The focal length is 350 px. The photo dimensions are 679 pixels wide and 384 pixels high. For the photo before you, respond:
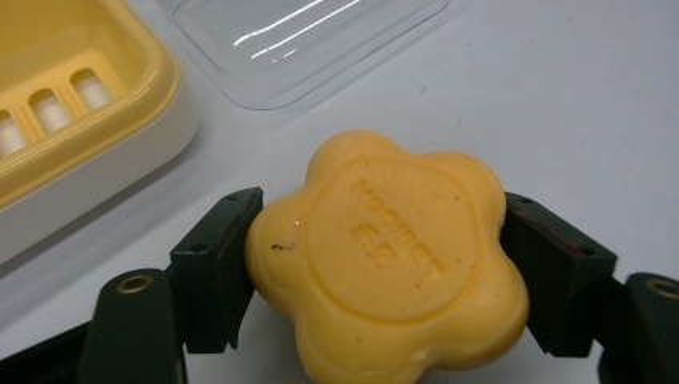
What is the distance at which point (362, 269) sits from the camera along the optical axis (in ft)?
0.21

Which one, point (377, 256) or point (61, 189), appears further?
point (61, 189)

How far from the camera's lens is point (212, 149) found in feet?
0.46

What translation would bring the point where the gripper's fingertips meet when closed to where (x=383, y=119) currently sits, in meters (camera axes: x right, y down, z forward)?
(0.008, -0.038, 0.030)

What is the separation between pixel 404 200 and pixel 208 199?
85 mm

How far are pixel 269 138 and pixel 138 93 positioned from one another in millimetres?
49

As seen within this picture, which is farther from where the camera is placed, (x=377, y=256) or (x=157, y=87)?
(x=157, y=87)

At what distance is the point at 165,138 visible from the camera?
4.63 inches

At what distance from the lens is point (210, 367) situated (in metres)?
0.10

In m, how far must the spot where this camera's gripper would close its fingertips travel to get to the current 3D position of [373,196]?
0.04

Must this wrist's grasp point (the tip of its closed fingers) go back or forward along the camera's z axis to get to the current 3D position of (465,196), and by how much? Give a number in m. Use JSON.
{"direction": "back", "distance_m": 0.043}

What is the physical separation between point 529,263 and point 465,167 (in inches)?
1.00

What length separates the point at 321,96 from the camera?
0.15 metres

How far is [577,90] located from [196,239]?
0.529ft

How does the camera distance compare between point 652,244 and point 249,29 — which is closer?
point 652,244

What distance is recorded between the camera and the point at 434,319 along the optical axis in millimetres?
62

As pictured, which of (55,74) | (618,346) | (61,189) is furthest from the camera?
(55,74)

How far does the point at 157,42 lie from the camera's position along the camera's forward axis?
116mm

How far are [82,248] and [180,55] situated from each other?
0.10 meters

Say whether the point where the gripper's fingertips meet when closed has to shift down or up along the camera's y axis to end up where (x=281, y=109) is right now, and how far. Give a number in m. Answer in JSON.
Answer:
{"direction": "up", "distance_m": 0.043}

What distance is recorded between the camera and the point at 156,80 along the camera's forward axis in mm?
108

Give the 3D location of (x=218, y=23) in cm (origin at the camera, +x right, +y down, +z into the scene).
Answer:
(-6.1, -8.5, 17.3)

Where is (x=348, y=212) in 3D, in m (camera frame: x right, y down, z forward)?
(0.002, 0.004, 0.069)

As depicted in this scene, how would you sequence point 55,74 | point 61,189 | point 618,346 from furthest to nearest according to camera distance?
point 55,74, point 61,189, point 618,346

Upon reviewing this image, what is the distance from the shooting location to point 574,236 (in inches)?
2.76

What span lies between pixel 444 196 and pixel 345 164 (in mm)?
22

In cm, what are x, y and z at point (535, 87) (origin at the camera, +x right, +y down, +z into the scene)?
(8.5, -4.6, 14.9)
